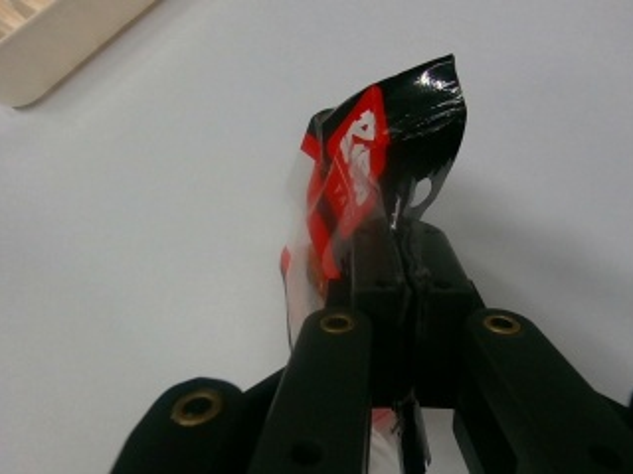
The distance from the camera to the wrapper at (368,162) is 108 mm.
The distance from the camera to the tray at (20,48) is 310 mm.
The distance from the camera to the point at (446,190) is 236 mm.
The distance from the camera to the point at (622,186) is 212 mm.
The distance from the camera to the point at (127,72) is 341 mm.
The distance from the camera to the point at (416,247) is 95 mm.
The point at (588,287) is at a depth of 195 mm.
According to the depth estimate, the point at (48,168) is 313 mm from the camera.
